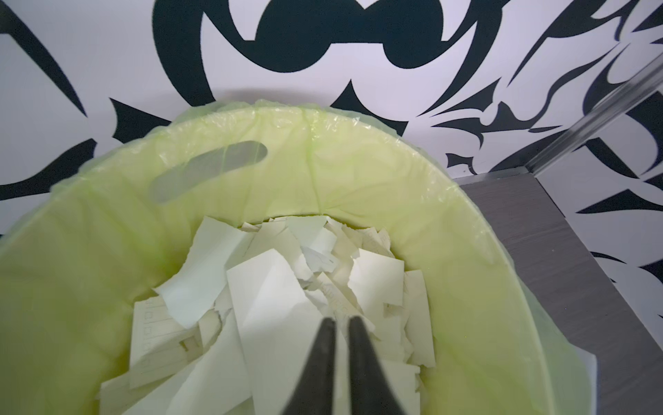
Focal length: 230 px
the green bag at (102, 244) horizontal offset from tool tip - Left by 13.9 centimetres
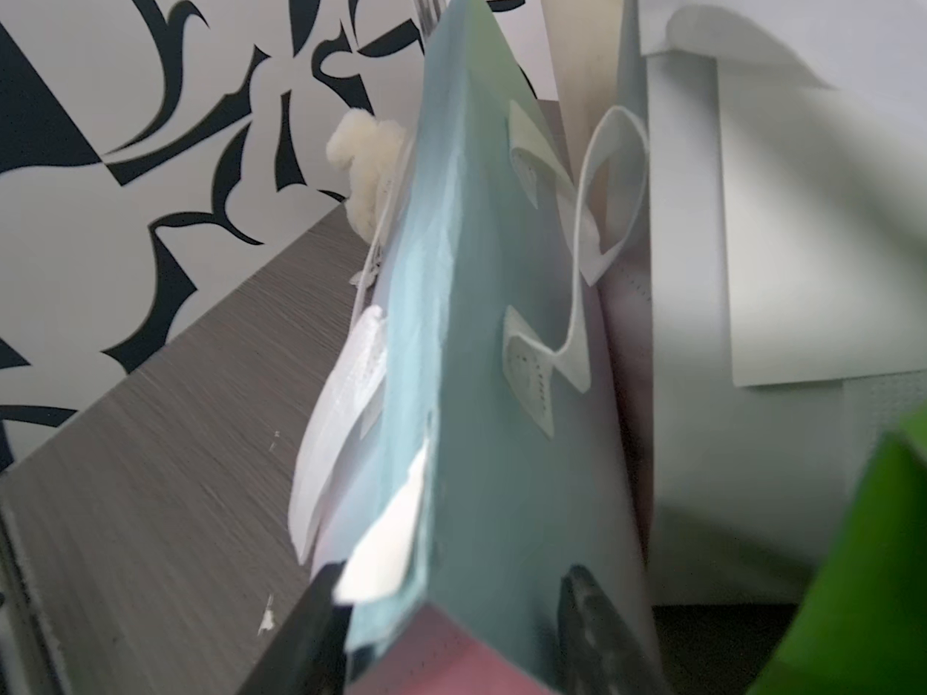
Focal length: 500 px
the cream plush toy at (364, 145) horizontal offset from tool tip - Left by 10.5 centimetres
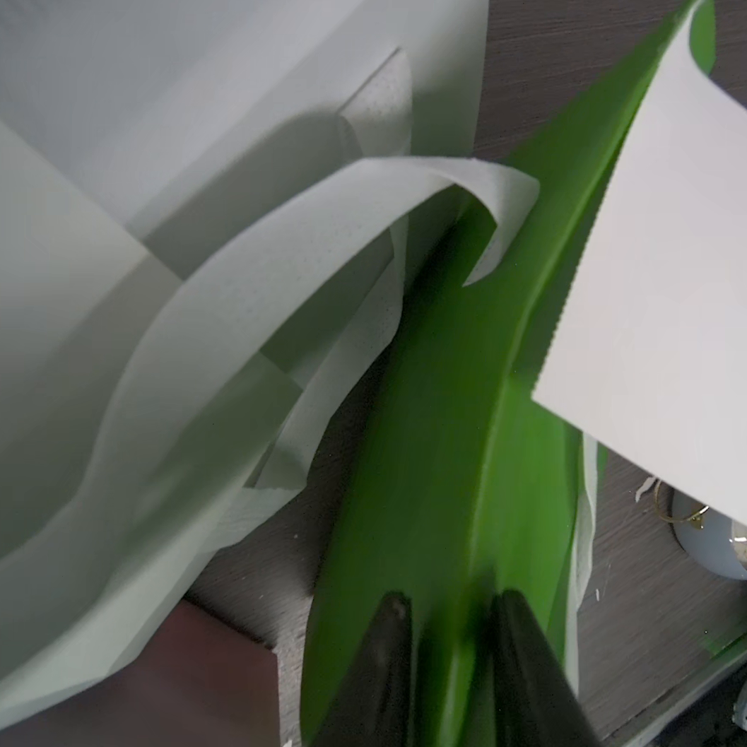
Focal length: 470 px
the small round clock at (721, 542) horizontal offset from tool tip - Right by 20.9 centimetres
